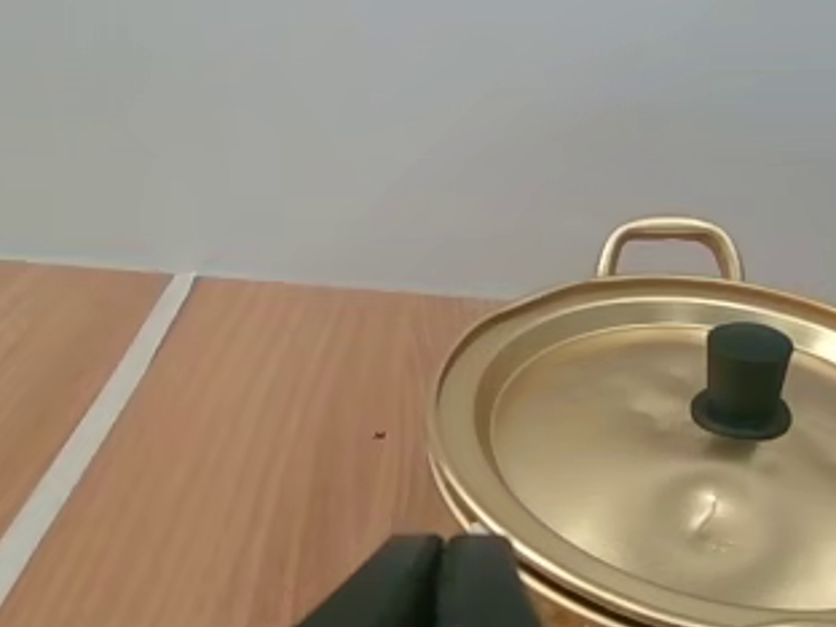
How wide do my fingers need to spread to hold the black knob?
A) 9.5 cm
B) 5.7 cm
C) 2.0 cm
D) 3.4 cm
C
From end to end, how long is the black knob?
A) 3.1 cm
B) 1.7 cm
A
